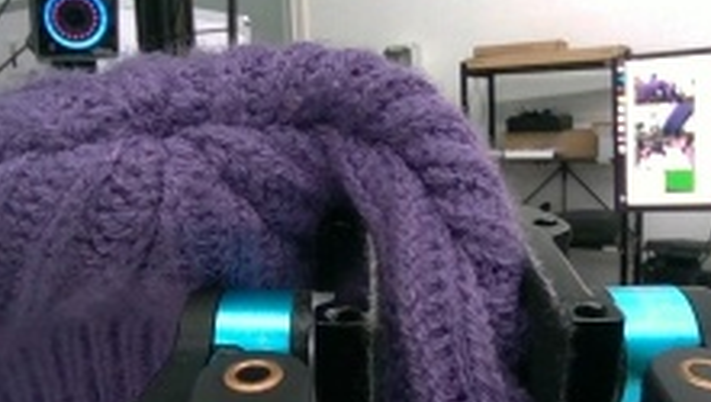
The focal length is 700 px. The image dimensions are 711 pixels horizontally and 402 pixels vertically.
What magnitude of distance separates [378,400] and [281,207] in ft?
0.104

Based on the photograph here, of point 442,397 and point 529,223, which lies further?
point 529,223

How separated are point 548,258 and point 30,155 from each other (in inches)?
3.00

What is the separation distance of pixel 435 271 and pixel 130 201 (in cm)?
4.3

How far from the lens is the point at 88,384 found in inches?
4.35

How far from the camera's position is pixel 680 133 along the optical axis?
5.244 ft

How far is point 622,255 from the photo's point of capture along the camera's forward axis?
2.908m

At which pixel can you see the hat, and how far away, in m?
(82, 223), 0.097 m

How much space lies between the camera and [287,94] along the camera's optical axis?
0.104m

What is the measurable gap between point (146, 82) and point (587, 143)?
305.0cm

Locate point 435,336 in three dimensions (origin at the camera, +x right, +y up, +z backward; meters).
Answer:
(0.010, -0.017, -0.087)

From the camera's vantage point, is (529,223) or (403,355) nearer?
(403,355)

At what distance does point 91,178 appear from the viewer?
0.098 m

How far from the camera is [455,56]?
134.69 inches

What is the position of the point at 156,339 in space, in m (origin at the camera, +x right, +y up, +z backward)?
(-0.030, -0.021, -0.106)

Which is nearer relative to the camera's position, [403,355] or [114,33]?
[403,355]

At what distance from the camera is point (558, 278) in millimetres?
89

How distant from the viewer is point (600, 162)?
294.1cm
